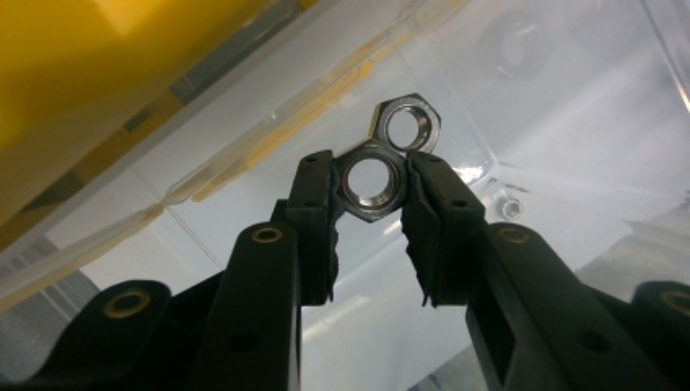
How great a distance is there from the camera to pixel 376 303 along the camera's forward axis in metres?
0.374

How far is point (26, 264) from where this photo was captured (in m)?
0.340

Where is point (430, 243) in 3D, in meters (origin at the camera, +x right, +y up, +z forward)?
(0.021, -0.012, 0.089)

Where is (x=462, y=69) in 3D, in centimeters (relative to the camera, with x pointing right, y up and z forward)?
(11.2, 12.1, 33.6)

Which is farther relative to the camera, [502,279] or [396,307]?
[396,307]

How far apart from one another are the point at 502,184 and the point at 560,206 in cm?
7.0

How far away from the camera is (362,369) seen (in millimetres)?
387

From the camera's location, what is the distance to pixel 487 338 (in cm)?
7.5

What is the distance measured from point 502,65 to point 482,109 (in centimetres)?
4.5

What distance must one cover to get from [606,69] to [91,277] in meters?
0.547

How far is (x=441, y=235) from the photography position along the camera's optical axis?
0.084 meters

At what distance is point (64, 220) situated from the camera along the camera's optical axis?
336 millimetres

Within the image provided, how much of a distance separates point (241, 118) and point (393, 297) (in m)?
0.237

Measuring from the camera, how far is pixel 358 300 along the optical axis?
1.220 feet

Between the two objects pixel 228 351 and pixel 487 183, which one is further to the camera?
pixel 487 183

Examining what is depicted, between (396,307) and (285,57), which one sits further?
(396,307)

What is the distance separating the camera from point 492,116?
0.347 m
